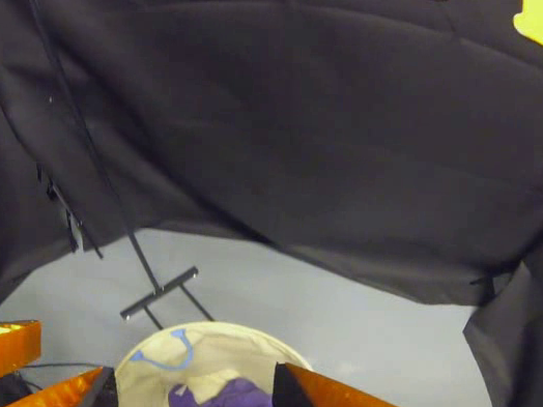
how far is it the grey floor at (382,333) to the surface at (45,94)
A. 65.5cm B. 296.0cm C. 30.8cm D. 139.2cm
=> D
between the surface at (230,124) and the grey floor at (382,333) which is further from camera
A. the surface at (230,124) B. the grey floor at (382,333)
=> B
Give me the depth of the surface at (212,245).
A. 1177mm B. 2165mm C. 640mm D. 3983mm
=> A
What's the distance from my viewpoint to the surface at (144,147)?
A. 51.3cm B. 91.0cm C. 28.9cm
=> B
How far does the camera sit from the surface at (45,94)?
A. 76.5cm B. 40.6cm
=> A
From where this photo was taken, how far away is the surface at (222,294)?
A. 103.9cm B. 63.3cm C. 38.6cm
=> A
